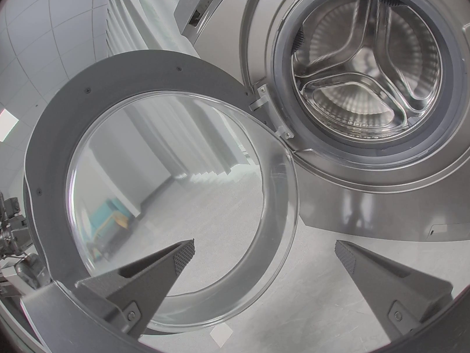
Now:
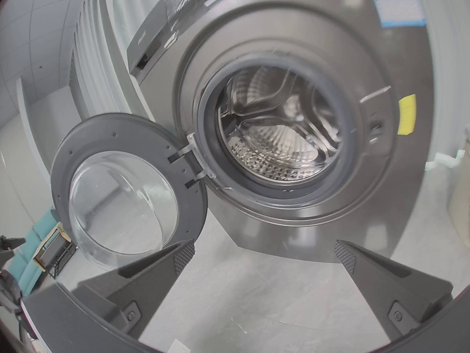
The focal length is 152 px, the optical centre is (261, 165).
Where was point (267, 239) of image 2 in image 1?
[345, 215]
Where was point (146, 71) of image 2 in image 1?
[202, 23]
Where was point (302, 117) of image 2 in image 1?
[376, 72]
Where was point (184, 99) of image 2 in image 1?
[254, 43]
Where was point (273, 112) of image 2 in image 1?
[342, 68]
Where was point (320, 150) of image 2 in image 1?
[397, 110]
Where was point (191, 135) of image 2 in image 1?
[263, 86]
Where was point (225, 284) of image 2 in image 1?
[292, 267]
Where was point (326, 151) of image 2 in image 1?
[405, 111]
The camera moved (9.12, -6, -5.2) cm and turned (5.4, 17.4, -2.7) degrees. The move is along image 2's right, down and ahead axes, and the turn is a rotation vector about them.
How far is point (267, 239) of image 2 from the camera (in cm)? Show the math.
Same point in image 1: (345, 215)
Lens distortion: too large to triangulate
Depth by eye ≈ 46.9 cm
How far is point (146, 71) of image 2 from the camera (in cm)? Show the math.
Same point in image 1: (202, 23)
Lens distortion: too large to triangulate
Depth by eye ≈ 27.6 cm
